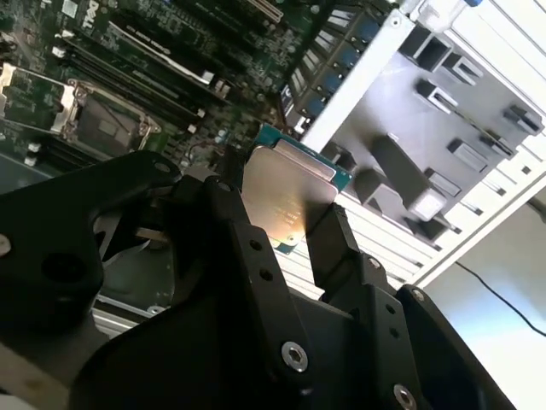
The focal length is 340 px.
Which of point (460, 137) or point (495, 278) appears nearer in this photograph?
point (460, 137)

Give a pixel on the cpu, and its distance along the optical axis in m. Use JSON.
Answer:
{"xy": [290, 201], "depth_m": 0.146}

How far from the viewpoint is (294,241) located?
15.8 cm

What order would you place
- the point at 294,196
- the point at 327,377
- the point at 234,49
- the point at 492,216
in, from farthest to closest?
the point at 492,216, the point at 234,49, the point at 294,196, the point at 327,377

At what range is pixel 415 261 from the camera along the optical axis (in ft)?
1.76

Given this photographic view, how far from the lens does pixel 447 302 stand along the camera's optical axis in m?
0.60

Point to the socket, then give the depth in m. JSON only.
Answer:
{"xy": [99, 115], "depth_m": 0.370}

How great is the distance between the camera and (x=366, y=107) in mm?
395

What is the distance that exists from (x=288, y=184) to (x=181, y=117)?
0.27m

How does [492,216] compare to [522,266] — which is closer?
[492,216]

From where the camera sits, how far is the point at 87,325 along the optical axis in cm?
6.3

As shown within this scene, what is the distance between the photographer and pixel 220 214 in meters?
0.10

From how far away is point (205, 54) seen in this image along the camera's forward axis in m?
0.34

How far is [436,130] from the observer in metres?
0.41

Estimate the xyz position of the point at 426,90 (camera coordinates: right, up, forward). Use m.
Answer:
(0.171, 0.126, 0.373)

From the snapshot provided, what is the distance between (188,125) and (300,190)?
0.27 metres

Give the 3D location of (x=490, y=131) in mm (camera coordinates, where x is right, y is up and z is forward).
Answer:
(270, 89, 413)

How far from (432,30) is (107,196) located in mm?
235

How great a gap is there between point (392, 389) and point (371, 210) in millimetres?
426
